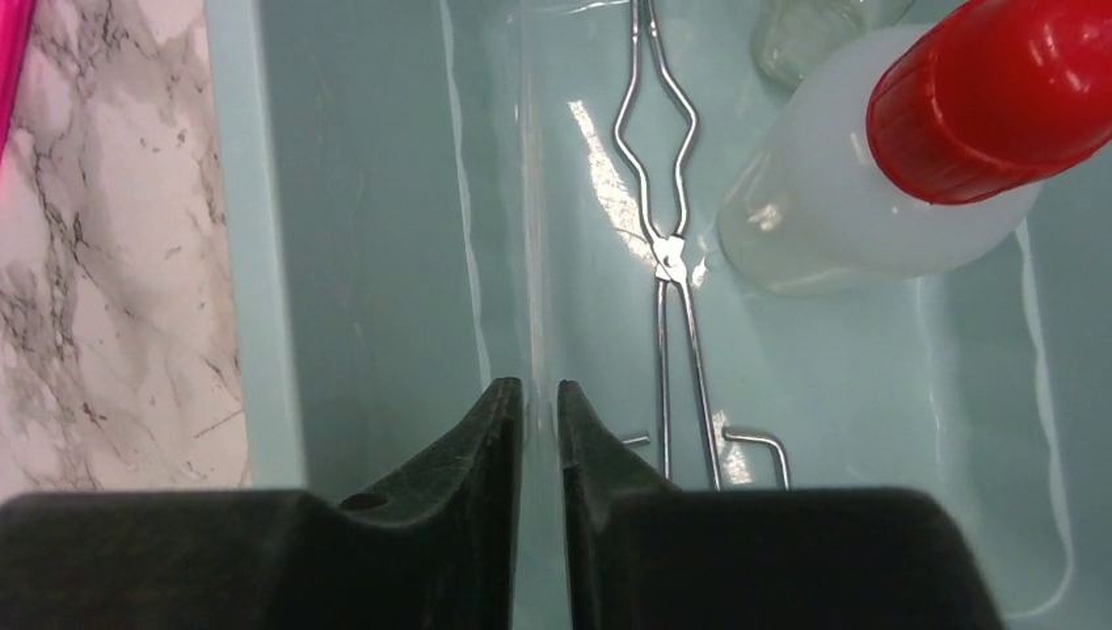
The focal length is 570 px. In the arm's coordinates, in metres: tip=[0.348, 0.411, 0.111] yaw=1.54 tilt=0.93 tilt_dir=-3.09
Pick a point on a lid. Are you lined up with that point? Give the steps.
Lid: at (990, 104)
Spot straight below the gripper: (571, 376)
Offset right in the image ~ 0.079 m
Offset up in the image ~ 0.047 m
Image right, in the arm's axes = (cos(yaw), sin(yaw)) = (cos(1.54), sin(1.54)) = (0.031, 1.000)
Image up, in the arm's axes = (-sin(yaw), cos(yaw)) = (-1.000, 0.031)
Move = offset right * image right + offset up * image up = 0.079 * (0.031, 1.000) + 0.047 * (-1.000, 0.031) = (-0.045, 0.080) m
Goal = tip + move = (0.348, 0.411) + (-0.045, 0.080) = (0.303, 0.491) m
Length of the move = sqrt((-0.045)**2 + 0.080**2) = 0.092 m
Lined up (within 0.02 m)? 0.092 >= 0.02, so no
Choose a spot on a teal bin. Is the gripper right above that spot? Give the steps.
Teal bin: at (496, 219)
Spot straight below the gripper: (571, 376)
Offset right in the image ~ -0.026 m
Offset up in the image ~ 0.061 m
Image right, in the arm's axes = (cos(yaw), sin(yaw)) = (cos(1.54), sin(1.54)) = (0.031, 1.000)
Image up, in the arm's axes = (-sin(yaw), cos(yaw)) = (-1.000, 0.031)
Move = offset right * image right + offset up * image up = -0.026 * (0.031, 1.000) + 0.061 * (-1.000, 0.031) = (-0.062, -0.024) m
Goal = tip + move = (0.348, 0.411) + (-0.062, -0.024) = (0.286, 0.387) m
Length of the move = sqrt((-0.062)**2 + (-0.024)**2) = 0.066 m
Lined up (within 0.02 m)? 0.066 >= 0.02, so no
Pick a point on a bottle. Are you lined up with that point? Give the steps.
Bottle: at (947, 112)
Spot straight below the gripper: (571, 376)
Offset right in the image ~ 0.076 m
Offset up in the image ~ 0.048 m
Image right, in the arm's axes = (cos(yaw), sin(yaw)) = (cos(1.54), sin(1.54)) = (0.031, 1.000)
Image up, in the arm's axes = (-sin(yaw), cos(yaw)) = (-1.000, 0.031)
Move = offset right * image right + offset up * image up = 0.076 * (0.031, 1.000) + 0.048 * (-1.000, 0.031) = (-0.046, 0.077) m
Goal = tip + move = (0.348, 0.411) + (-0.046, 0.077) = (0.302, 0.488) m
Length of the move = sqrt((-0.046)**2 + 0.077**2) = 0.090 m
Lined up (within 0.02 m)? 0.090 >= 0.02, so no
